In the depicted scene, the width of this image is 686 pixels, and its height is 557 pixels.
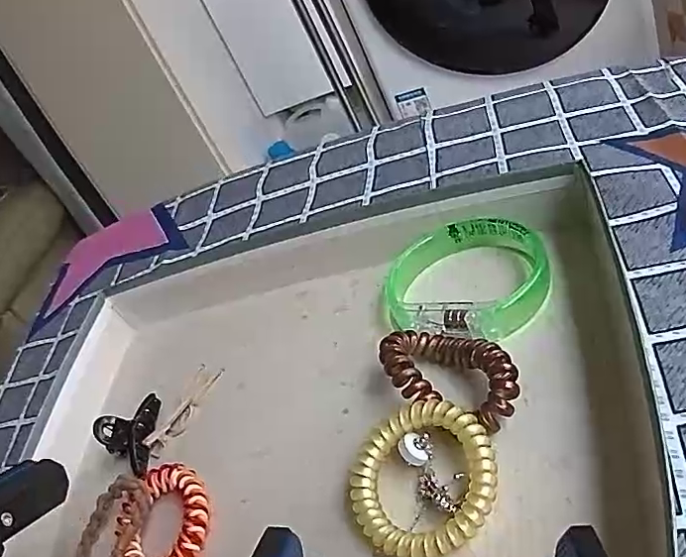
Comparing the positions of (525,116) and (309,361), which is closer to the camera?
(309,361)

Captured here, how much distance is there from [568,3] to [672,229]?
101.7 centimetres

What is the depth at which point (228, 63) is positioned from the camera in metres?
1.25

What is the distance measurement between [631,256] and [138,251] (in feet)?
1.20

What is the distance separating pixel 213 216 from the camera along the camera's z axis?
0.45 m

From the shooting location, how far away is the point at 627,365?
19.6cm

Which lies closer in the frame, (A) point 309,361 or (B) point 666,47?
(A) point 309,361

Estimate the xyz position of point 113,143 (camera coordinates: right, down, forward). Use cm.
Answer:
(-42.6, -26.1, 106.1)

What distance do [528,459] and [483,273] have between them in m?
0.10

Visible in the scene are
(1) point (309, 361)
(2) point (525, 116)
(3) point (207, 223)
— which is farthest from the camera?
(3) point (207, 223)

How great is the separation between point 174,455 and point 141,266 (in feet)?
0.70

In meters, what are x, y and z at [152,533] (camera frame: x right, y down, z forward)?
(-0.088, 0.109, 0.246)

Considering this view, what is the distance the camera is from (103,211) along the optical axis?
3.829 feet

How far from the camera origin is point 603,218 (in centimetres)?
22.9

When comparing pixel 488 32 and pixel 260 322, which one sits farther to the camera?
pixel 488 32

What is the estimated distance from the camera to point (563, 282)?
0.26m

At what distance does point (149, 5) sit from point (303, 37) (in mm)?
371

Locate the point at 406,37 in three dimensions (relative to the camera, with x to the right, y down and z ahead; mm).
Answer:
(115, -497, 1177)

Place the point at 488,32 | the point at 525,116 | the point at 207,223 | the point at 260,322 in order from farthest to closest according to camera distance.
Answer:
the point at 488,32, the point at 207,223, the point at 525,116, the point at 260,322

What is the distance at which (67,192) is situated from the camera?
113.9 cm

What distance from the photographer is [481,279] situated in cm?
27.9

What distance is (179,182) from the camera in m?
1.11

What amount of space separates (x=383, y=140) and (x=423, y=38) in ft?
2.80
